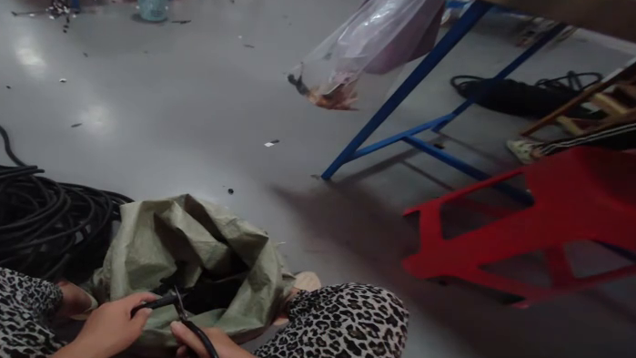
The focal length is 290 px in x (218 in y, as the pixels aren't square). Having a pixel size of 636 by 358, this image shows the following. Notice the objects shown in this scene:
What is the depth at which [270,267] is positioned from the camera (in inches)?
23.92

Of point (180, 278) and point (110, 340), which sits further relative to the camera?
point (180, 278)

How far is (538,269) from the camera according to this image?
1195mm

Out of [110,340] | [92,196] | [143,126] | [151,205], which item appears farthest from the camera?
[143,126]

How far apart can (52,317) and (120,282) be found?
0.479ft

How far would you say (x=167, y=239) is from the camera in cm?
67.7

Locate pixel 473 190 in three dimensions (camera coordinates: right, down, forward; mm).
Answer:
(490, 67, 1280)

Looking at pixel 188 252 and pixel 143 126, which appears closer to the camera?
pixel 188 252

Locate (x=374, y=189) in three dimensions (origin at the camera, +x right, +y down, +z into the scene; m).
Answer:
(0.217, 0.067, 1.423)

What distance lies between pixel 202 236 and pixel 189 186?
0.468 metres

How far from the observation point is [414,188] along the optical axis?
5.007 feet

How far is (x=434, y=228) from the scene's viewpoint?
113.4 centimetres

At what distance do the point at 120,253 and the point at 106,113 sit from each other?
116.9 cm

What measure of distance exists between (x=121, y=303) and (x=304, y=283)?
0.645 metres

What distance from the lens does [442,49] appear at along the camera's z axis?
93.2 cm

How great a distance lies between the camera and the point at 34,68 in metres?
1.273

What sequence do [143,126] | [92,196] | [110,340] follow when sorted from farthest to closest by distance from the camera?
[143,126] → [92,196] → [110,340]

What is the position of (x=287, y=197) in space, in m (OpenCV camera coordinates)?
(-0.113, 0.094, 1.181)

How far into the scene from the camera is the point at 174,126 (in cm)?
131.5

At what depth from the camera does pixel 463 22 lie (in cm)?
89.4

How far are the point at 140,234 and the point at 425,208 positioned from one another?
101.6 centimetres

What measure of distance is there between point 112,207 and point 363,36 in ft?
2.817
